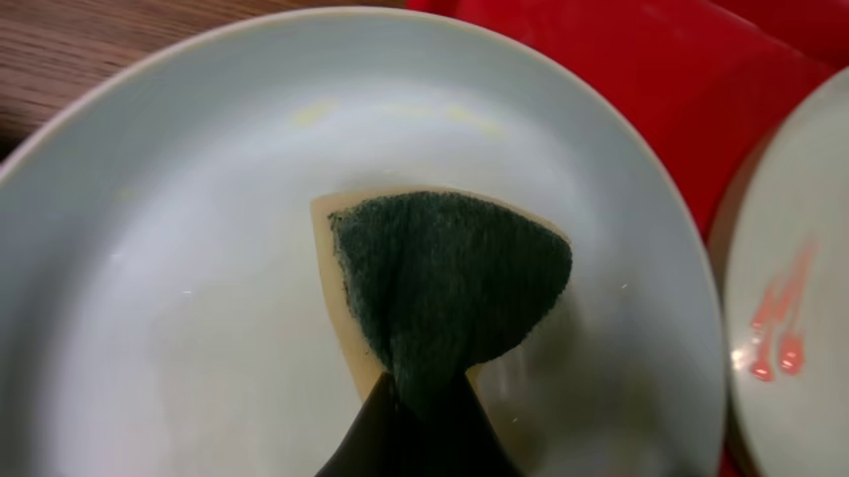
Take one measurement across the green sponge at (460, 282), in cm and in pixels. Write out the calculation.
True size ≈ 4.6 cm
Edges: (409, 194), (502, 353)
Size in the image = √((502 - 409)² + (353 - 194)²) = 184 px
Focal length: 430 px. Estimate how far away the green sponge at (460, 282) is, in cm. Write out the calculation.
Depth = focal length × true size / size in the image = 430 × 4.6 / 184 = 10.7 cm
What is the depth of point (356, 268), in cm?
10.6
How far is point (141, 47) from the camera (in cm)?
12.1
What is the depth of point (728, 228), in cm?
14.3
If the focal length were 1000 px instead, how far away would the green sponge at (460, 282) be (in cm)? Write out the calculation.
Depth = focal length × true size / size in the image = 1000 × 4.6 / 184 = 25.0 cm
